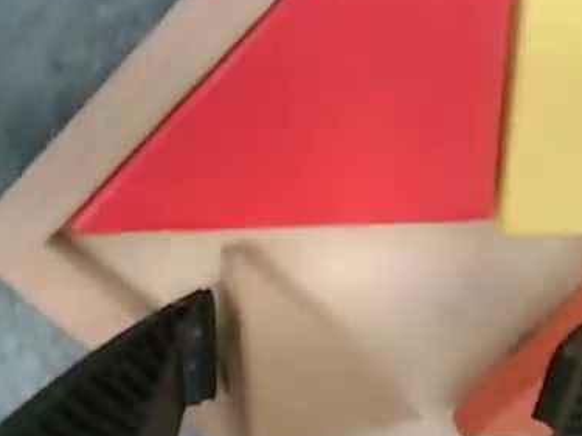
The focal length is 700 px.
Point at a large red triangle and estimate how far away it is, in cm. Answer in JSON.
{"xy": [349, 110], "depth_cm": 10.9}
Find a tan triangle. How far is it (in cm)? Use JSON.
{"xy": [309, 388], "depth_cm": 12.5}
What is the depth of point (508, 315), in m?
0.129
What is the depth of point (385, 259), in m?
0.125
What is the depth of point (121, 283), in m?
0.123
